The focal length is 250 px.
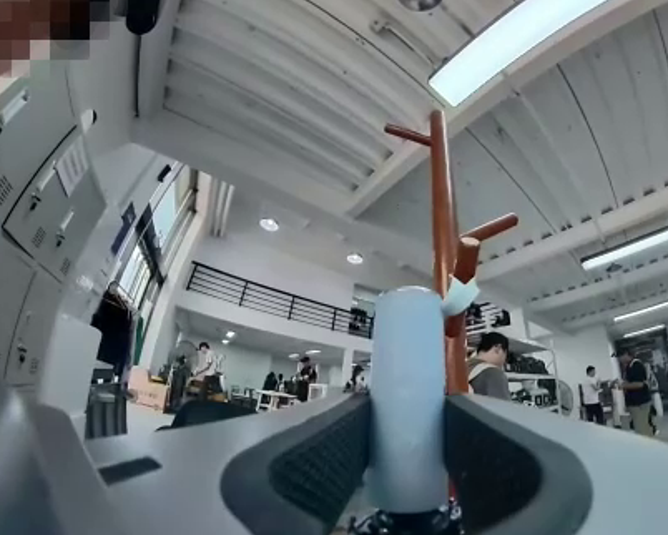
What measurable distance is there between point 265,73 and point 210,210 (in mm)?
5941

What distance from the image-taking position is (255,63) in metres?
1.464

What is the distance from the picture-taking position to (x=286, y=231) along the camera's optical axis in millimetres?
7682

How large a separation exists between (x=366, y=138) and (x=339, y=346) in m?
6.840

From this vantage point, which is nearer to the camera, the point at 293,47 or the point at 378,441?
the point at 378,441

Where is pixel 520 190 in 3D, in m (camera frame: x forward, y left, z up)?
(1.800, -1.656, 0.732)

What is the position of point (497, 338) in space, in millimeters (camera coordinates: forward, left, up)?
(1389, -1064, -485)

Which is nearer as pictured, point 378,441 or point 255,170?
point 378,441

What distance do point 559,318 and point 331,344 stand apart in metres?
6.178

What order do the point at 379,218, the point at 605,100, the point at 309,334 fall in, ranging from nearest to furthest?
the point at 605,100 < the point at 379,218 < the point at 309,334

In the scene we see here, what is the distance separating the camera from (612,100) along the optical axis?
823mm

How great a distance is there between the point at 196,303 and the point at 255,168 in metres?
5.941

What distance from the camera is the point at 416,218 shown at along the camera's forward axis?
2494 millimetres

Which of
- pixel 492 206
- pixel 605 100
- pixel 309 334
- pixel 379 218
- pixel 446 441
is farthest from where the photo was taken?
pixel 309 334

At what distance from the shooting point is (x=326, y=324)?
7763 millimetres

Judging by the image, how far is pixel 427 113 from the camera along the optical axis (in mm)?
1508

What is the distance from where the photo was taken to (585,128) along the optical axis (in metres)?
1.084

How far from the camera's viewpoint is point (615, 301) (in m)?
2.618

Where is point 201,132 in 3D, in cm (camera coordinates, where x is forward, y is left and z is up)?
(198.5, 116.7, 111.7)

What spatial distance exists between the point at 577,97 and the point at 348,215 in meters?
2.088

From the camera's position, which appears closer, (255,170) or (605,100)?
(605,100)

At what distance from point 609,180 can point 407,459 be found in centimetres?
280.5

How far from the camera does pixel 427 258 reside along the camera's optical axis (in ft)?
9.095
